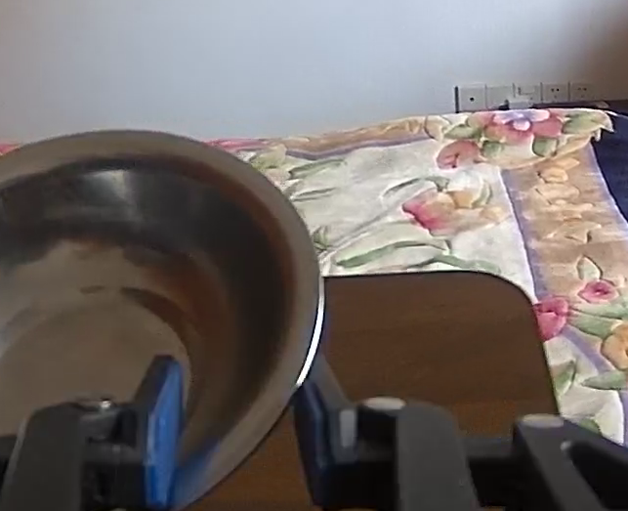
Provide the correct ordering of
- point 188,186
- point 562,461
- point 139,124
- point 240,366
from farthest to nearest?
point 139,124, point 188,186, point 240,366, point 562,461

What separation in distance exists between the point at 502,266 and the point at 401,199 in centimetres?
24.8

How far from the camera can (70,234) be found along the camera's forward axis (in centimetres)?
19.7

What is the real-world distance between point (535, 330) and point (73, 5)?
201.1 cm

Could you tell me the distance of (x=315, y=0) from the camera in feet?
6.405

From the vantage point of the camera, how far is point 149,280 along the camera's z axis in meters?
0.193

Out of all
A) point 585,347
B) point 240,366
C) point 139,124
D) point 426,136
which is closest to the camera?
point 240,366

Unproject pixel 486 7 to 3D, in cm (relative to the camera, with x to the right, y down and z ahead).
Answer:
(49.5, -68.4, 190.9)

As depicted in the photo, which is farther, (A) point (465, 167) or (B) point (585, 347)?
(A) point (465, 167)

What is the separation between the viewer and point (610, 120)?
121.4 cm

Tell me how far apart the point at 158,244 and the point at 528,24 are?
1.952 metres

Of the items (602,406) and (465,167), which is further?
(465,167)

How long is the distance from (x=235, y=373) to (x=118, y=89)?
2.131 meters

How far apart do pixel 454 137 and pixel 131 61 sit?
1197 mm

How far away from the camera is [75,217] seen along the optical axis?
0.646 ft

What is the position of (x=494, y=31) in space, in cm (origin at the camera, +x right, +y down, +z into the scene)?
(51.9, -62.1, 193.8)

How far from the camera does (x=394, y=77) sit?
80.28 inches

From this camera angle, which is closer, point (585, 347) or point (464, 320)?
point (464, 320)

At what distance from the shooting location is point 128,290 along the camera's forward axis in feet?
0.635

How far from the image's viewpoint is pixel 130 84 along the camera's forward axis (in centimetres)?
212.5

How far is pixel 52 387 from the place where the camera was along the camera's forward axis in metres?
0.180

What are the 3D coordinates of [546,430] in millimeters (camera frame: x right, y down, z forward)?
(32, 24, 93)

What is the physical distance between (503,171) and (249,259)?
1044mm
